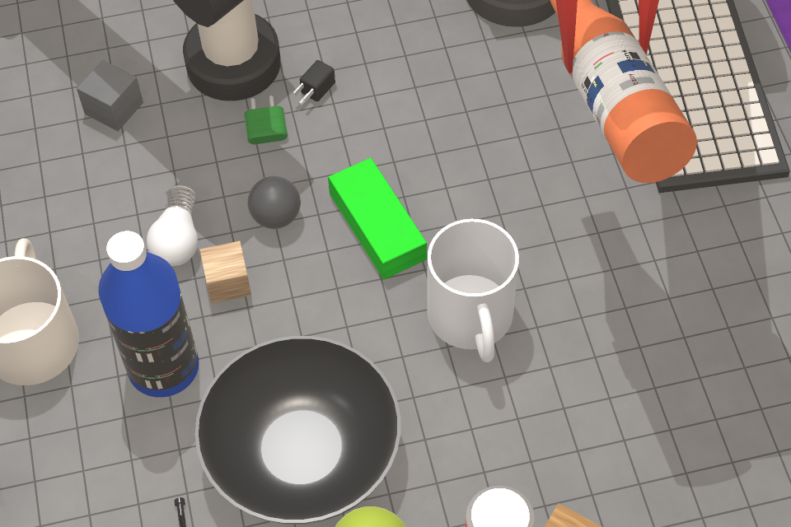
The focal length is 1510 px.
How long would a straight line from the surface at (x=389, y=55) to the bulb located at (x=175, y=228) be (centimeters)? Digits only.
32

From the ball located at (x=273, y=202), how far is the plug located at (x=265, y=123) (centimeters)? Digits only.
12

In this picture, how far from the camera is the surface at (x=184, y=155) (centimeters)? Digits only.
151

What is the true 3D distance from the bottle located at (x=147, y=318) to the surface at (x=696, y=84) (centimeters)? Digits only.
63

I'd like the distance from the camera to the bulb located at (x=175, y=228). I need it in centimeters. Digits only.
141

